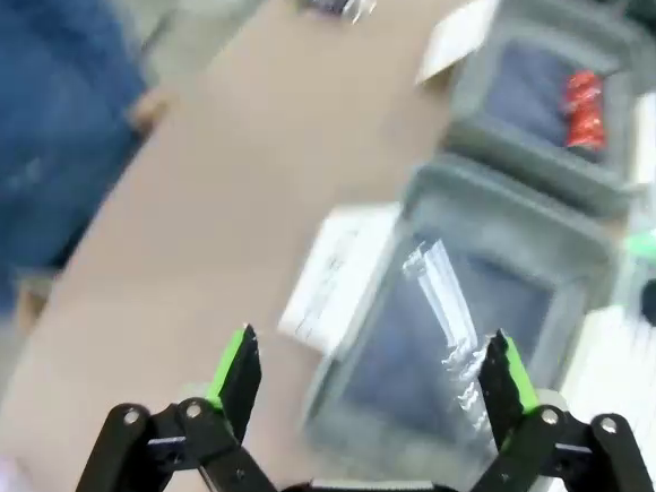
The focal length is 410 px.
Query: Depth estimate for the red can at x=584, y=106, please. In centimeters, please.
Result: Along the camera's viewing axis, the red can at x=584, y=106 is 42.4 cm out.
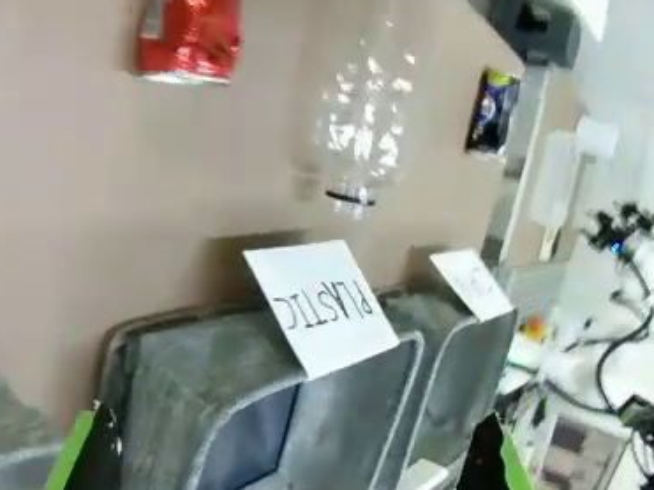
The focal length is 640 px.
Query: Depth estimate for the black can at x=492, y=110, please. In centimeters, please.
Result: Along the camera's viewing axis, the black can at x=492, y=110 is 78.4 cm out.
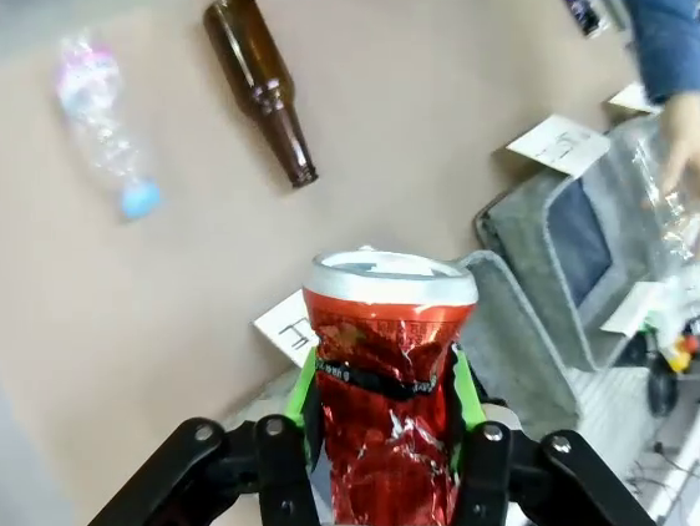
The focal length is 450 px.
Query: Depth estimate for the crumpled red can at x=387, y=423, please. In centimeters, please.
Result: Along the camera's viewing axis, the crumpled red can at x=387, y=423 is 12.3 cm out.
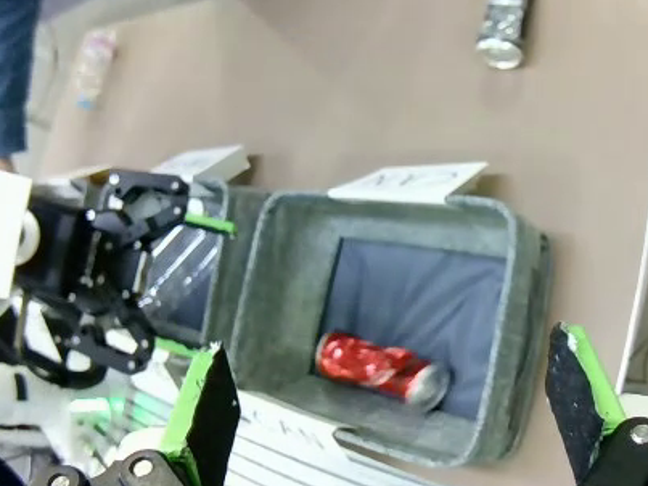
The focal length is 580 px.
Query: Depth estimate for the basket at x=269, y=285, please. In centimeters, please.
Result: Along the camera's viewing axis, the basket at x=269, y=285 is 63.8 cm out.
